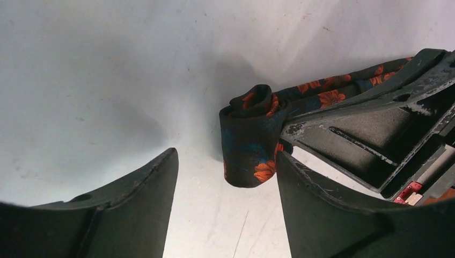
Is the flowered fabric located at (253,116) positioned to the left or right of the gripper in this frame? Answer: right
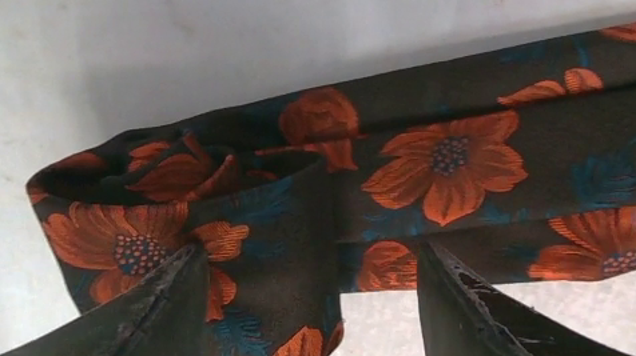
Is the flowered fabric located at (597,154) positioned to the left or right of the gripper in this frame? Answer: right
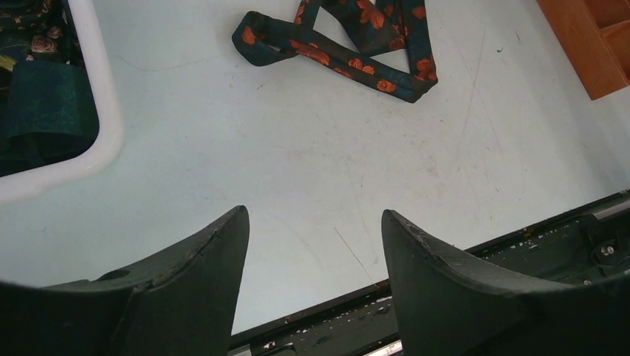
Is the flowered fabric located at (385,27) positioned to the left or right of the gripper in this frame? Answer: right
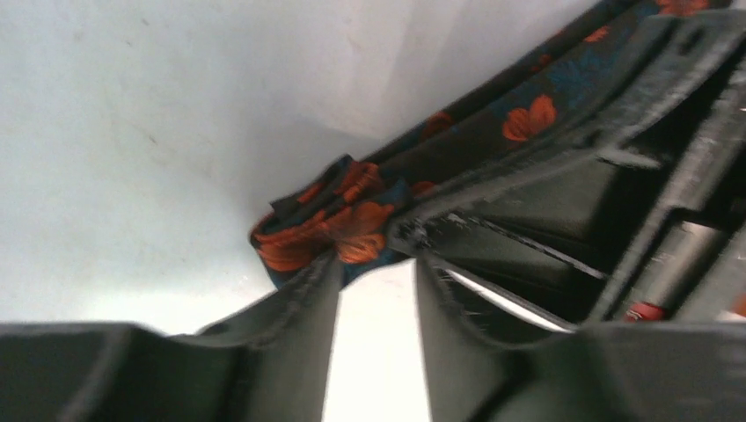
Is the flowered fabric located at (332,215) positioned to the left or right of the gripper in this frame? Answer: left
